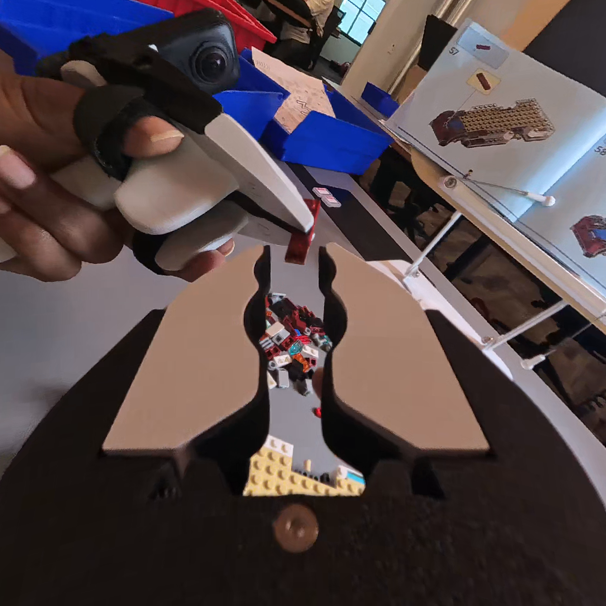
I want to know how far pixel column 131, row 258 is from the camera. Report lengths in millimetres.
294
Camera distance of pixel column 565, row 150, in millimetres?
332
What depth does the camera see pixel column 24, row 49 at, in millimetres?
338
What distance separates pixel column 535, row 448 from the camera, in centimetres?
6.6
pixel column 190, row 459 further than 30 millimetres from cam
yes
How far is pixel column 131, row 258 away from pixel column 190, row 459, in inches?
10.5
